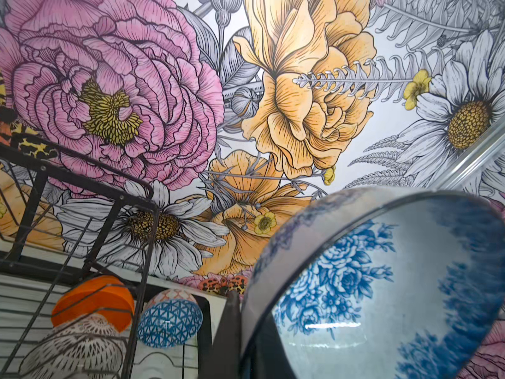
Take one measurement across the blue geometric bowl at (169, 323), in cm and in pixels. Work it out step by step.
Actual size ≈ 11.5 cm
Opposite edges: (165, 348), (177, 289)
Size in pixels = √((177 - 165)² + (348 - 289)²) = 60 px
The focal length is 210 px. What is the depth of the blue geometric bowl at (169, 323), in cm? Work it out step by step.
Depth = focal length × actual size / size in pixels = 210 × 11.5 / 60 = 40.2 cm
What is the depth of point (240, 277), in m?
0.60
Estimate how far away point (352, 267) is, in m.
0.12
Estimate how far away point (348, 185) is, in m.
0.52
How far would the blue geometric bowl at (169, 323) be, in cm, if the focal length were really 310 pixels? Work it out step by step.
Depth = focal length × actual size / size in pixels = 310 × 11.5 / 60 = 59.4 cm
